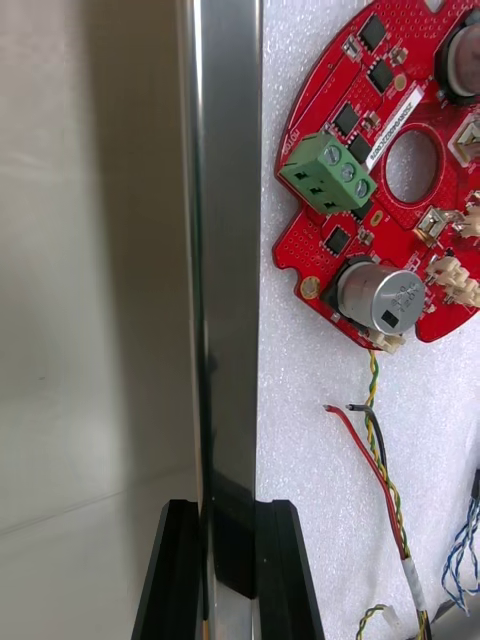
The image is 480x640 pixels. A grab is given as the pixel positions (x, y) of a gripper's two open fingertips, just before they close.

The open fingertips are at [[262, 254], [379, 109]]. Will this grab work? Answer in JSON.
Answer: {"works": true}

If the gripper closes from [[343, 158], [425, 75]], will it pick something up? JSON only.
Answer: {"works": false, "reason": "finger_hits_object"}

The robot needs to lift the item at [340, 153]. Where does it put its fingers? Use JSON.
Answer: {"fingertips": [[282, 223], [355, 131]]}

